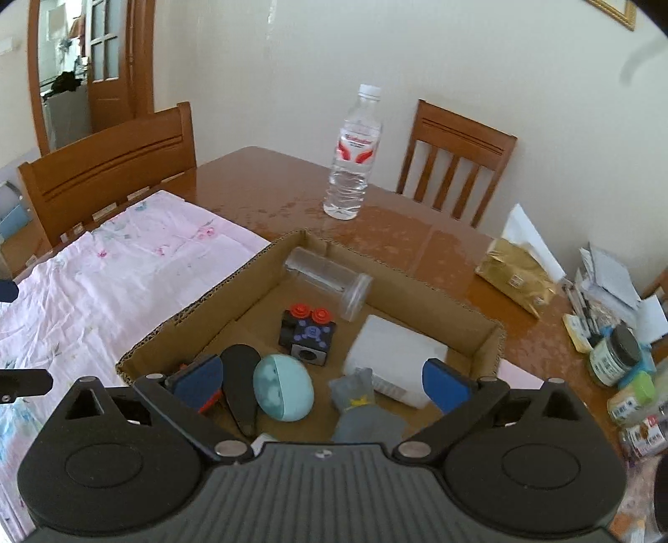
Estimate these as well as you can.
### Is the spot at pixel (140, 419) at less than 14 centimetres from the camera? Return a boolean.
True

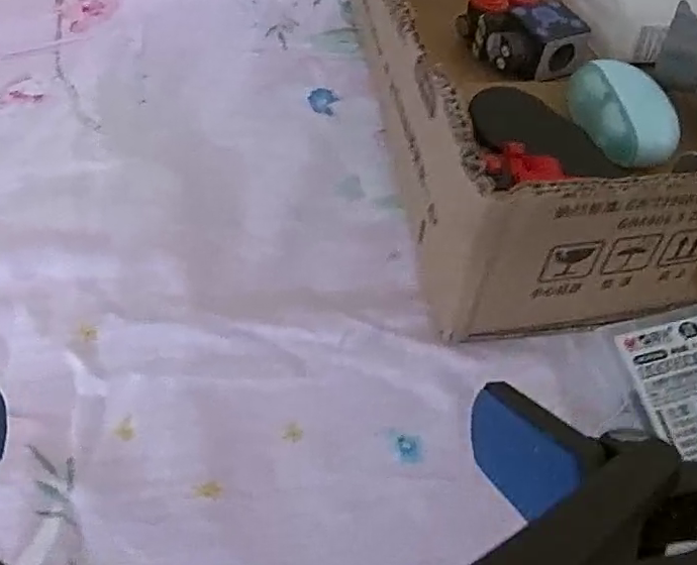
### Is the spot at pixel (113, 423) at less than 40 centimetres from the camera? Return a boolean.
True

